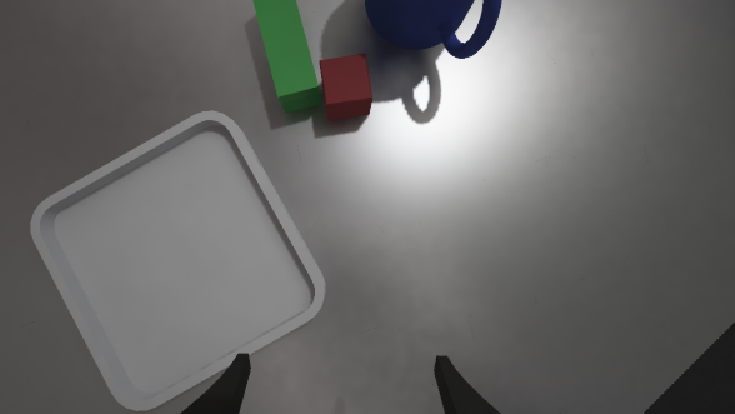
> How far do I shift left or right to line up with point x=201, y=332?
Left 109 mm.
> Tell me whether the jaws would still fall short of the block at pixel x=346, y=86 once pushed 300 mm along their axis.
No.
> how much do i slide the jaws over and up or down so they're lined up on the block at pixel x=346, y=86
Right 2 mm; up 91 mm.
> Give the horizontal offset in the image from the fingertips to the tray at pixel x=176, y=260.
Left 131 mm.
> how far left-right is the block at pixel x=285, y=41 relative to the hand
Left 42 mm.
> How far does the hand have to reach forward to get level with the tray?
125 mm.
> Is point x=663, y=171 on the gripper's right or left side?
Right.
